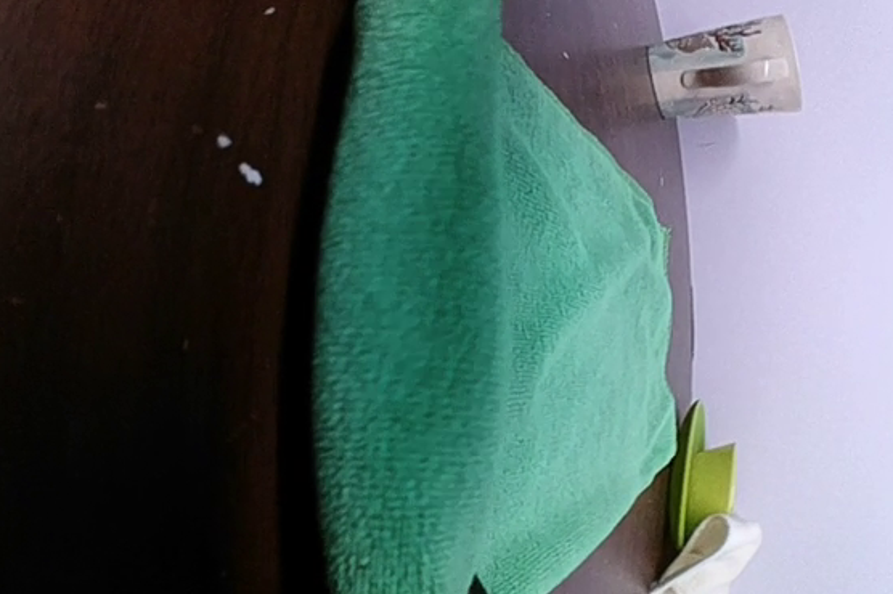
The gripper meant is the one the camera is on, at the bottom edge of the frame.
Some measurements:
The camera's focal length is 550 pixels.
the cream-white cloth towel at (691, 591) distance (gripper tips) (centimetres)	43.1
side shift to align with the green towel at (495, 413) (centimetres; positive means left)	-1.3
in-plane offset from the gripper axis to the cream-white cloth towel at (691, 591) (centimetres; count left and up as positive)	[-25.2, -29.8]
